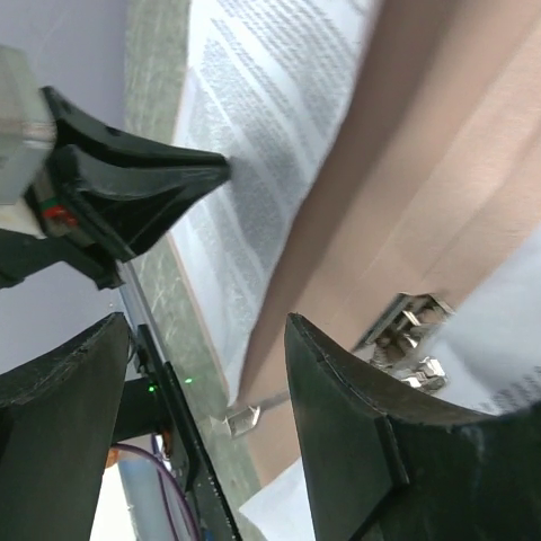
- Tell me whether the clip at pixel <404, 333> is left or right of the end effector.
(a) left
(b) right
- b
- Let me know the depth of the clip at pixel <404, 333>.
(a) 10.5 inches
(b) 3.6 inches
(c) 2.1 inches
(d) 6.2 inches
- d
